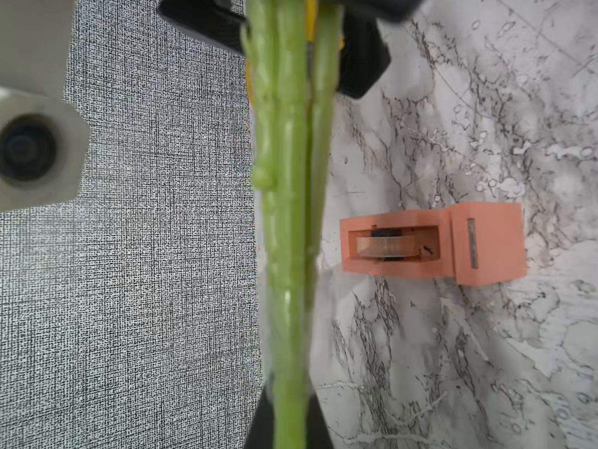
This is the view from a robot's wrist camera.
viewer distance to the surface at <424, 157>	23.9 centimeters
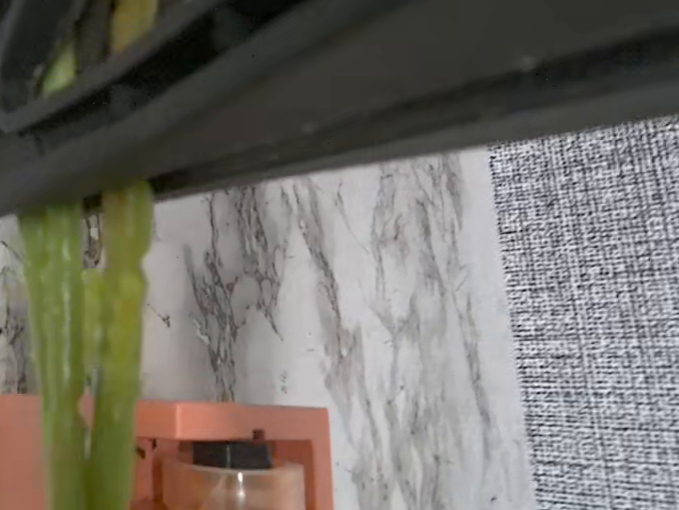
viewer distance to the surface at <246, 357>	32.0 centimeters
